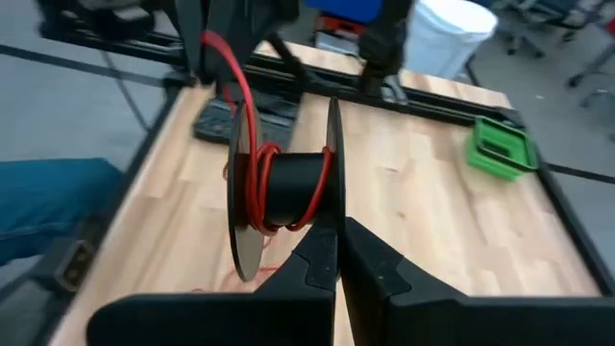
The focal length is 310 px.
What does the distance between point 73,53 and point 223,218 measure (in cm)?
190.3

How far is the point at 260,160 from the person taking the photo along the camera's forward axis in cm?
12.6

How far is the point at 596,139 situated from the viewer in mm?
2314

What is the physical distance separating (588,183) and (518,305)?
103.47 inches

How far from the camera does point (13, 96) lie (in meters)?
1.450

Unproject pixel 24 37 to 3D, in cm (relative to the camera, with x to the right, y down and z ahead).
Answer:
(-157.7, -76.2, 171.1)

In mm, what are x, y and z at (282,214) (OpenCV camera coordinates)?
(-11, 16, 124)

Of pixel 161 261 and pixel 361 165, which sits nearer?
pixel 161 261

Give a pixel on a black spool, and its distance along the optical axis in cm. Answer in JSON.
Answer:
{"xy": [288, 187], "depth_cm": 12.2}

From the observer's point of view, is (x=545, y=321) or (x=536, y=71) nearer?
(x=545, y=321)

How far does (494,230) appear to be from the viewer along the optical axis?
52.1 cm

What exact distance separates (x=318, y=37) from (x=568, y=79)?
8.146 ft

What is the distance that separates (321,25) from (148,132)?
1.829 m

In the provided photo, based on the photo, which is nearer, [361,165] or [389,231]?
[389,231]

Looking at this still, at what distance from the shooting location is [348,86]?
672 mm

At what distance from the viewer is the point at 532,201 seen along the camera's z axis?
1.925 feet

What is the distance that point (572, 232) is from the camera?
0.546 metres

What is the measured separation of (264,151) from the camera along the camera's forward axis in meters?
0.128
